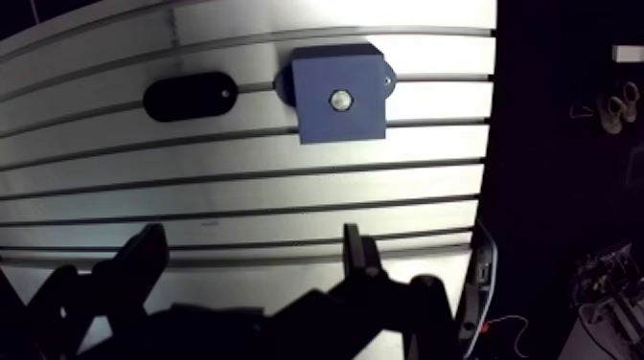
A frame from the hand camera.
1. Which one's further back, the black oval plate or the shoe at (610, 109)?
shoe
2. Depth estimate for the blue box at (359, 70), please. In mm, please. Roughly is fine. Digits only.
281
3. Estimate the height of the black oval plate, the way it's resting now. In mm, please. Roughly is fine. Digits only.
17
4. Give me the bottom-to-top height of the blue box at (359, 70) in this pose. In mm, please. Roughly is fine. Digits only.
71
